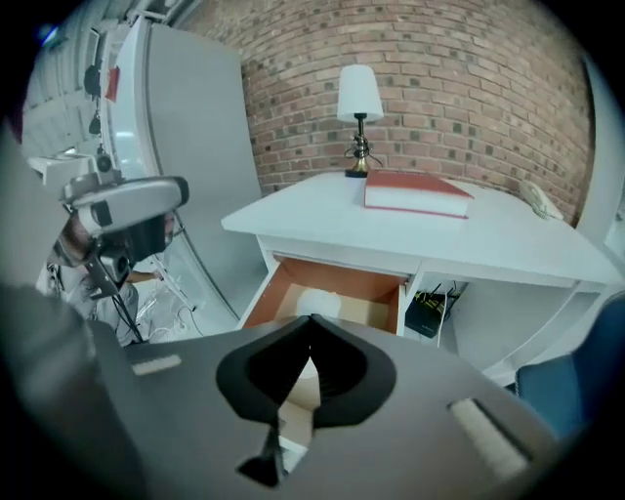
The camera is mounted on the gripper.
Looking at the point at column 309, row 281 and the point at column 196, row 328, the camera sits closer to the point at column 309, row 281.
Looking at the point at column 261, row 124 and the point at column 211, row 132, the camera sits closer to the point at column 211, row 132.
Looking at the point at column 286, row 211 and the point at column 326, row 142, the camera sits closer to the point at column 286, row 211.
